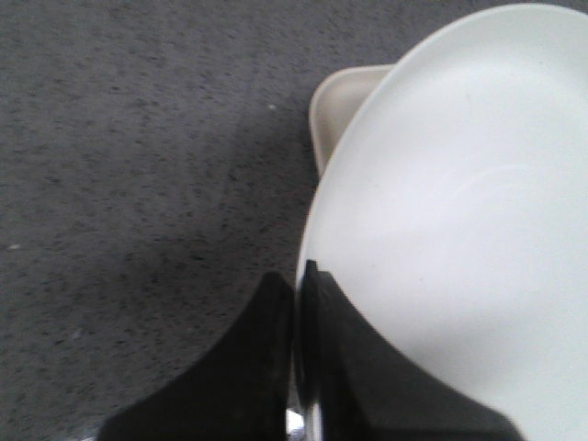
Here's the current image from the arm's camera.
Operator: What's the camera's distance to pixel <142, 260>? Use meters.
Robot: 0.245
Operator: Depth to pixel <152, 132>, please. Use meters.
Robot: 0.263
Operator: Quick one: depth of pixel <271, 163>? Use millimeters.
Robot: 271
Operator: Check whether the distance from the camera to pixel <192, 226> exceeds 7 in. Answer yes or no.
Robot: yes
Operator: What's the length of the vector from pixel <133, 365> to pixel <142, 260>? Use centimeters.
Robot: 5.3
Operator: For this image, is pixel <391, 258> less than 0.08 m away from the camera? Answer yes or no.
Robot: no
